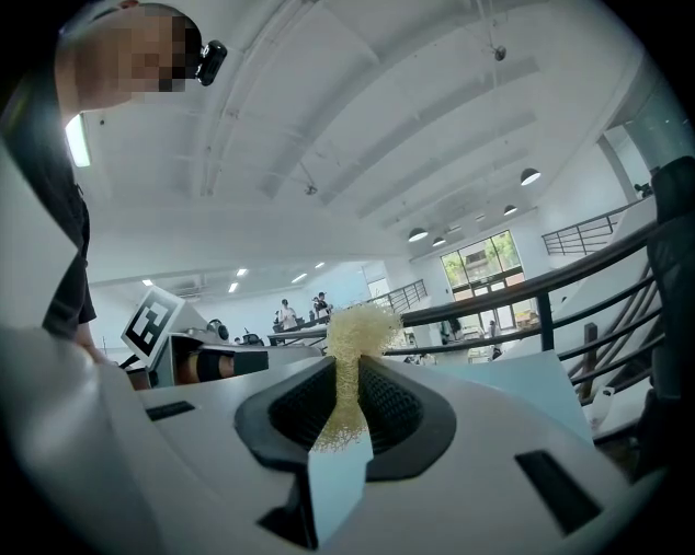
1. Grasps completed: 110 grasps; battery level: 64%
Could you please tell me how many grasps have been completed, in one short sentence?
110 grasps have been completed.
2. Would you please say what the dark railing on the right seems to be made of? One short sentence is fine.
The railing seems to be made of dark-painted metal.
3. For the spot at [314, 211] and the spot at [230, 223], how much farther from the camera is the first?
1.40 metres.
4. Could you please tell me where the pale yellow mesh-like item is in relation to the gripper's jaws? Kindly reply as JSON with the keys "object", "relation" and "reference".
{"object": "pale yellow mesh-like item", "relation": "between", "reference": "gripper's jaws"}
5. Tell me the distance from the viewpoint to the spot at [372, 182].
3.76 metres.
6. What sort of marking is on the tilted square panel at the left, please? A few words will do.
A black-and-white square marker pattern
